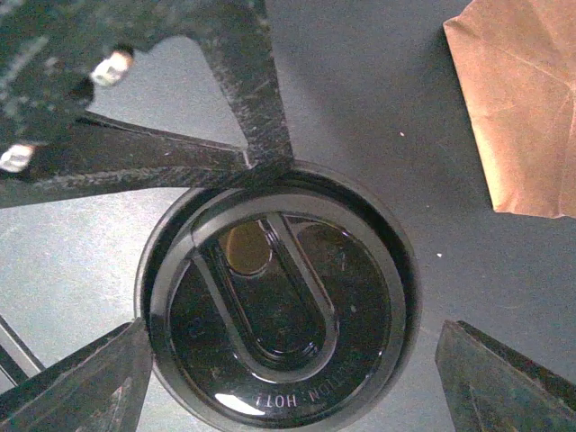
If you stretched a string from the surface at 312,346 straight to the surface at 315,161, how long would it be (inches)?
Straight line: 5.1 inches.
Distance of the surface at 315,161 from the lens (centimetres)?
I'd say 21.4 centimetres.
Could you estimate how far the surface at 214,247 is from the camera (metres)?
Looks like 0.101 metres.
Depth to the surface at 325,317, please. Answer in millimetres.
About 106 millimetres from the camera.
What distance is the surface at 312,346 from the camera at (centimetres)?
Its depth is about 10.7 centimetres.
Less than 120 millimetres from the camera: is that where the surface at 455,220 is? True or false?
False
